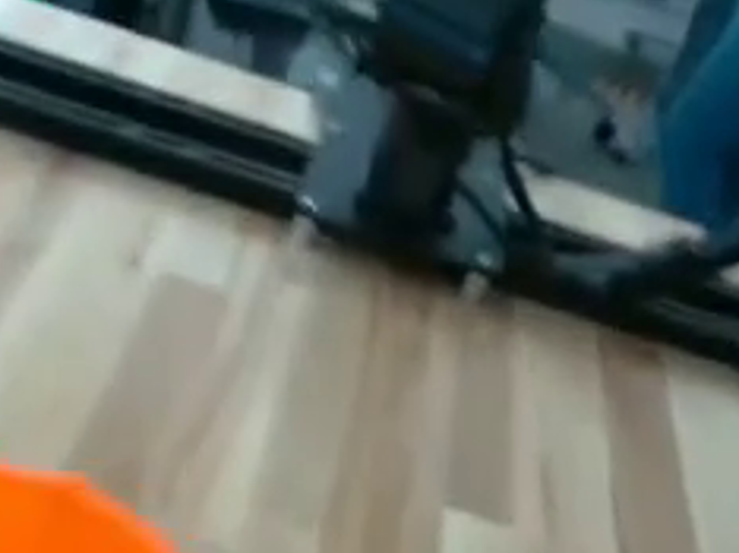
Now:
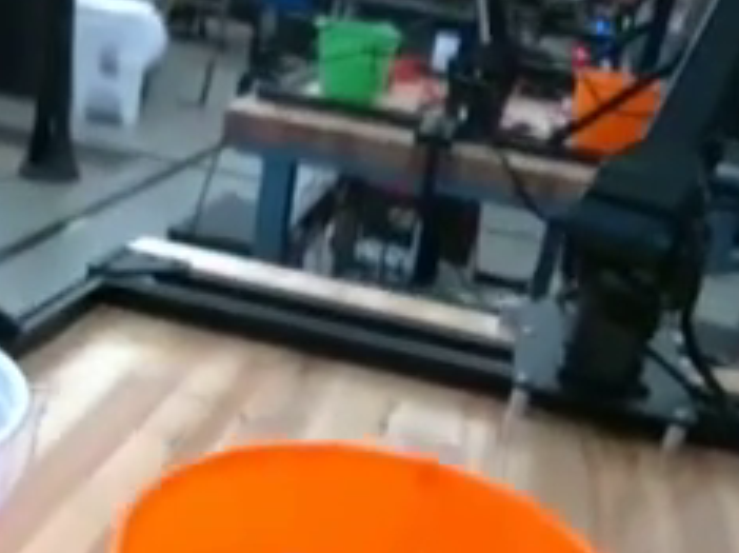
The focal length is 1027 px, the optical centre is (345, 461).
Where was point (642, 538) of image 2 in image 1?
[412, 419]
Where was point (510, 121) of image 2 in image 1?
out of view
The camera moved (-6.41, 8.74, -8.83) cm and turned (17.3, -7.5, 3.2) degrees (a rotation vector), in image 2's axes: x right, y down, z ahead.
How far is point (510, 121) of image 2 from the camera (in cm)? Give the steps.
In image 1: out of view, so can't triangulate
Depth by eye ≈ 187.1 cm
